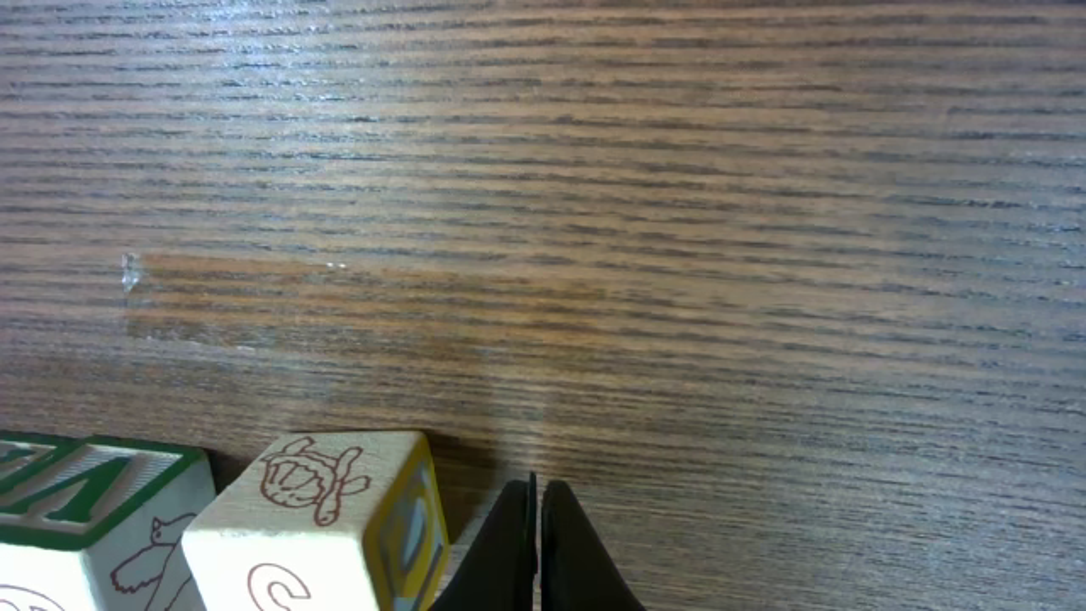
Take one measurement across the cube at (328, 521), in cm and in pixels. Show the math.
Physical size ≈ 4.2 cm
Opposite edges: (190, 525), (443, 519)
Apparent size = √((443 − 190)² + (525 − 519)²) = 253 px
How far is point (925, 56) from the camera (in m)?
0.075
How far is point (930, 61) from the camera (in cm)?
7.5
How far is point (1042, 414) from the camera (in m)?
0.088
